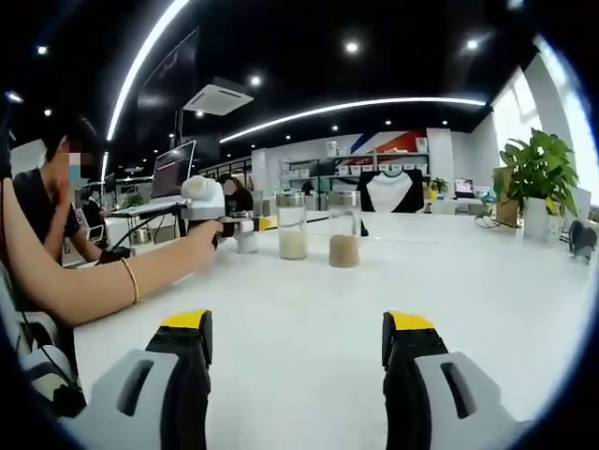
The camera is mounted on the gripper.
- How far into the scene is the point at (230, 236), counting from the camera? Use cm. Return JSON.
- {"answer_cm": 35}
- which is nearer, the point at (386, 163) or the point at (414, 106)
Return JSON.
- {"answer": "point at (414, 106)"}
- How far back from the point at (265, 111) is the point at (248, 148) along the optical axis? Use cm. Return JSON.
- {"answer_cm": 177}
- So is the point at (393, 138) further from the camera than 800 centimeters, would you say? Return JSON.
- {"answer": false}
